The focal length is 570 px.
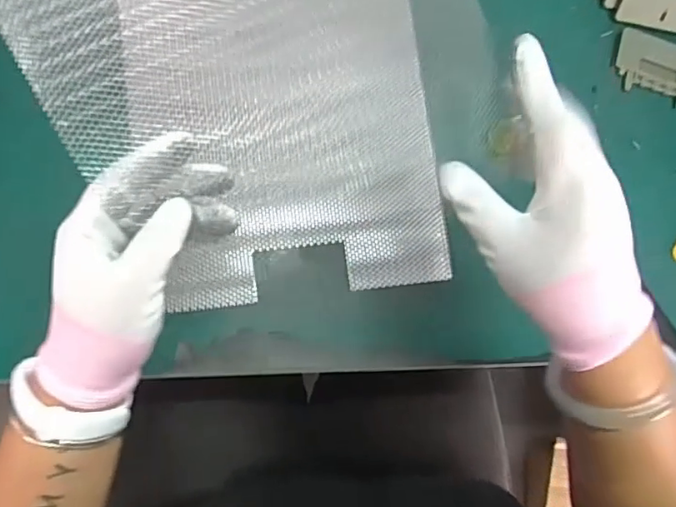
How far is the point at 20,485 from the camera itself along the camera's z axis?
0.327 metres

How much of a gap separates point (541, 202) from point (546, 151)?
1.12 inches

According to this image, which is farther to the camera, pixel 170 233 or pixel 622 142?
pixel 622 142

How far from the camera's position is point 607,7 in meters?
0.530

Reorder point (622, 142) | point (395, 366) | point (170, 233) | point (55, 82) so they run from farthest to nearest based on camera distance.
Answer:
point (622, 142) > point (395, 366) > point (170, 233) > point (55, 82)

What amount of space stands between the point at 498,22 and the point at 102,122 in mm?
396

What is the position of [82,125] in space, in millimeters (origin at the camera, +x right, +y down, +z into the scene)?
(-129, -65, 283)

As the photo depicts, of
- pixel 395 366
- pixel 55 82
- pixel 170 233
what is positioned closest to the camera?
pixel 55 82

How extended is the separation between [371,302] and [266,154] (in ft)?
0.497

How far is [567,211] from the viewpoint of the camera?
299mm

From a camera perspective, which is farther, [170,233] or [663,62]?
[663,62]

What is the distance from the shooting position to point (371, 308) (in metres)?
0.465

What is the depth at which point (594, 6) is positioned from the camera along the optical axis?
0.534 metres

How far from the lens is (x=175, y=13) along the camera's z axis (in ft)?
0.974

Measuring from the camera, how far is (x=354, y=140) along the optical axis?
49.3 centimetres

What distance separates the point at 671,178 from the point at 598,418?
0.290 m

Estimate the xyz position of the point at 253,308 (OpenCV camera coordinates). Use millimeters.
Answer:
(-68, 44, 454)

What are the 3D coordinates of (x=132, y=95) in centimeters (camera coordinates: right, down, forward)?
(-10.6, -8.2, 29.0)

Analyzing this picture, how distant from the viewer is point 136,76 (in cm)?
29.0

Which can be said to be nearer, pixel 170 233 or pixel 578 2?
pixel 170 233

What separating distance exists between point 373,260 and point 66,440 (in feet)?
0.852

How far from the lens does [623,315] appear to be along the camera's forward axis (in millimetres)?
305

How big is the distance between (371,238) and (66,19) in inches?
10.78
